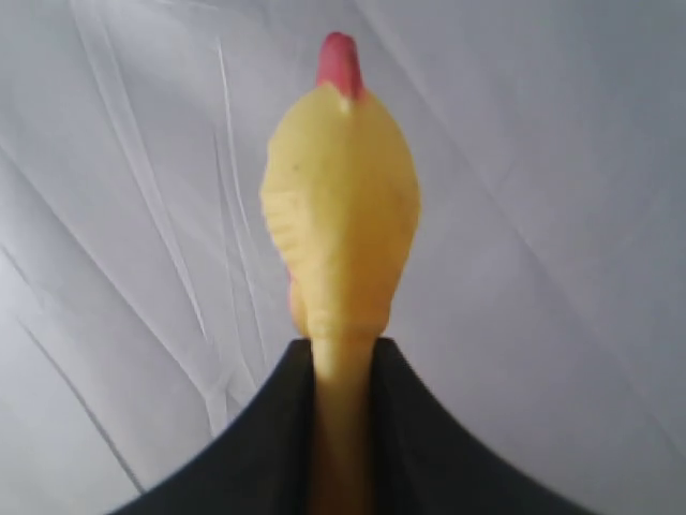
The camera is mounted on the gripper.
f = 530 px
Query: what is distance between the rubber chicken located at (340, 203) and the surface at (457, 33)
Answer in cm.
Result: Around 30.4 centimeters, point to point.
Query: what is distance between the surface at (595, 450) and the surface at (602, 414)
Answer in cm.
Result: Around 2.7 centimeters, point to point.
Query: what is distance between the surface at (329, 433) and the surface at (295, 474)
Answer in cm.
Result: Around 2.2 centimeters, point to point.
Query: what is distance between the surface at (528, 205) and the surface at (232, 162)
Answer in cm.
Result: Around 21.7 centimeters, point to point.
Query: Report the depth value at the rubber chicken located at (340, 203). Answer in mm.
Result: I'd say 95 millimeters.
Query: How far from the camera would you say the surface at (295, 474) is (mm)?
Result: The camera is 73 millimeters from the surface at (295, 474).
